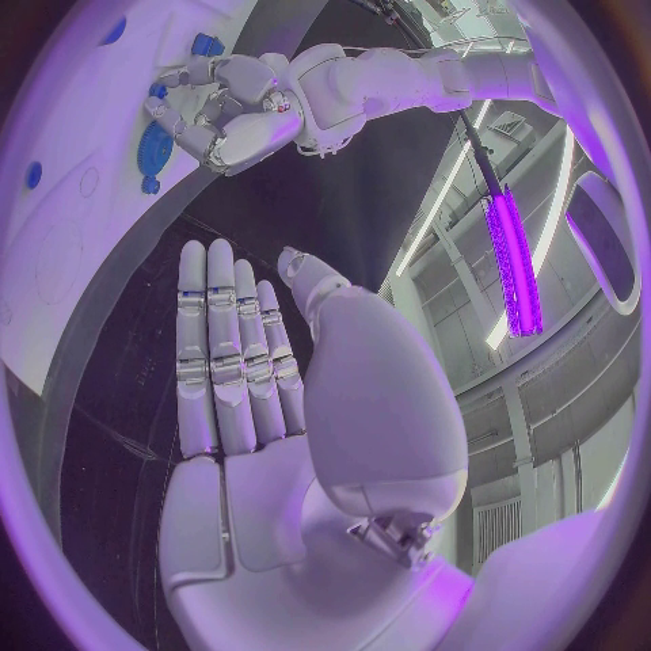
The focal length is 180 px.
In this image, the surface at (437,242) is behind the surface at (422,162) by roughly 173 cm.
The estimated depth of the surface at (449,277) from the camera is 238 cm.
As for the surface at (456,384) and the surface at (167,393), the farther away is the surface at (456,384).
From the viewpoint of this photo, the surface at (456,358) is 219 cm away.
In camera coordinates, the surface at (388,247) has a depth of 105 cm.
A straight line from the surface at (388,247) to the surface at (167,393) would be 128 cm long.
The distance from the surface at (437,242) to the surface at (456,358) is 153 cm.
